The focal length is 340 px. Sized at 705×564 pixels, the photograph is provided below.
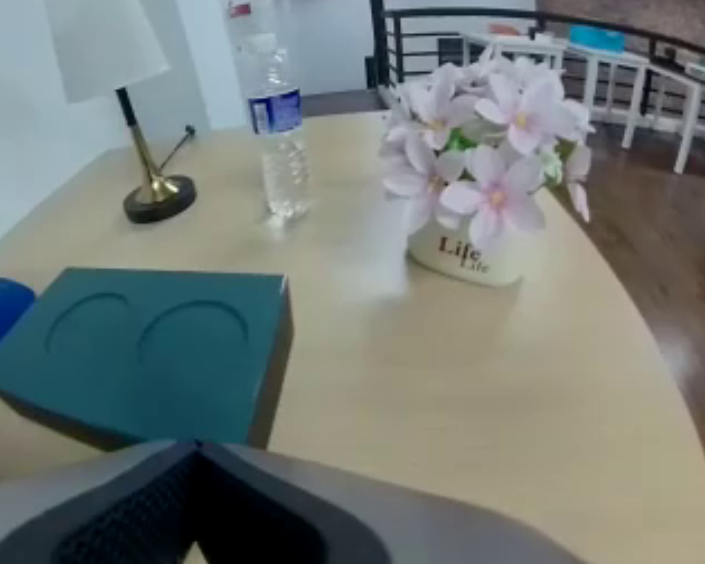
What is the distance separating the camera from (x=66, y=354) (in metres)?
0.185

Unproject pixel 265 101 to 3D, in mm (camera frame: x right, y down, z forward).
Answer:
(-85, -205, 350)

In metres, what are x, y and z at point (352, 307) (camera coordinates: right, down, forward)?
(0.000, 0.024, 0.335)

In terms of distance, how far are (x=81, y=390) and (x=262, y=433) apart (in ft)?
0.414

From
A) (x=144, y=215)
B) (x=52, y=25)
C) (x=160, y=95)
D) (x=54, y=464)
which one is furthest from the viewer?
(x=160, y=95)

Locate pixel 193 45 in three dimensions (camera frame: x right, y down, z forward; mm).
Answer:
(-475, -833, 936)

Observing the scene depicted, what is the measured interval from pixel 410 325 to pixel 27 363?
0.328 meters

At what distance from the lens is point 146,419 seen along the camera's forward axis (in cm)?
16.1

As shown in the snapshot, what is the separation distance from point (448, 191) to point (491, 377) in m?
0.147

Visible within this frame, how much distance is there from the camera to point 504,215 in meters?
0.249

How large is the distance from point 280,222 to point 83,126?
30.81 inches

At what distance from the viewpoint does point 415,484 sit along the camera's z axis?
0.218 meters

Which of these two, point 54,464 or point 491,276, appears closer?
point 54,464

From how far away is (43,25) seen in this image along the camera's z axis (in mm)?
497

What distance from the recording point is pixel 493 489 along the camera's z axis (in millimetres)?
218

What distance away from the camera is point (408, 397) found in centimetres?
26.7

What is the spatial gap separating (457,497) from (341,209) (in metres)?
0.360

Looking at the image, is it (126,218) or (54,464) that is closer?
(54,464)

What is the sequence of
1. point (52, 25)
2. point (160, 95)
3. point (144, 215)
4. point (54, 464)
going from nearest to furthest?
1. point (54, 464)
2. point (52, 25)
3. point (144, 215)
4. point (160, 95)

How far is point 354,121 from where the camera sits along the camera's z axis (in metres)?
0.759

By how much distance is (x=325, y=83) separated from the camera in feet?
16.406

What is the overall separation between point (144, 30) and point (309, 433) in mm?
508

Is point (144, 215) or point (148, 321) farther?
point (144, 215)
